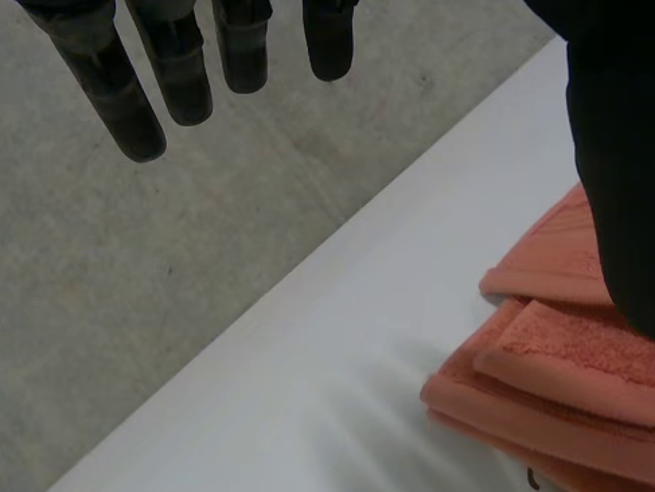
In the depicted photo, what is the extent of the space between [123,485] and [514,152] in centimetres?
46.6

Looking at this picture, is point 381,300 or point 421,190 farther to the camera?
point 421,190

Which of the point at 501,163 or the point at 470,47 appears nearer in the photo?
the point at 501,163

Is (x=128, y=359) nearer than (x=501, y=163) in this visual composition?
No

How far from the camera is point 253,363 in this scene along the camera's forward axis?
1.630ft

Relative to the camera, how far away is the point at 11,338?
0.60m

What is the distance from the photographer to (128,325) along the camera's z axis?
63.6 centimetres

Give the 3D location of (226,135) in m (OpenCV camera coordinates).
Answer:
(-0.122, -0.135, 0.656)

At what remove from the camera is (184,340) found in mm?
656

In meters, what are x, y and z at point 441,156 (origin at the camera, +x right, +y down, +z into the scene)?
(0.140, -0.109, 0.648)

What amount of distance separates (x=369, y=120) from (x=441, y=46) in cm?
14.9

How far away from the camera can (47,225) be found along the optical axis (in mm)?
604

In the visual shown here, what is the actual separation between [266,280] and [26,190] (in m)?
0.29

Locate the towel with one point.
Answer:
[628,394]

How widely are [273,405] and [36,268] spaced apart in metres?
0.37

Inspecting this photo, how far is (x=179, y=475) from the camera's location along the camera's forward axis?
0.40 m

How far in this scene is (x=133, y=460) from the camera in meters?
0.49

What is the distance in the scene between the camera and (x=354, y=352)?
0.38 meters
